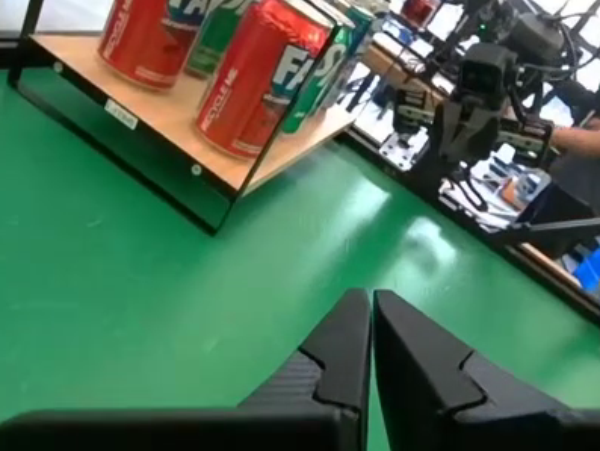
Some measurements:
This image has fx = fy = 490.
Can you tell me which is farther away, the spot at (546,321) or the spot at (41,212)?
the spot at (546,321)

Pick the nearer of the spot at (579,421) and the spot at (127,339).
the spot at (579,421)

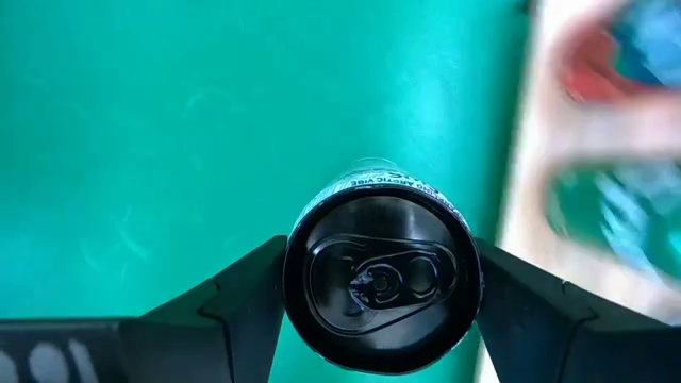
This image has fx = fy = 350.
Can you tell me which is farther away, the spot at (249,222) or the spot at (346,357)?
the spot at (249,222)

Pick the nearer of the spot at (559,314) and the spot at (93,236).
the spot at (559,314)

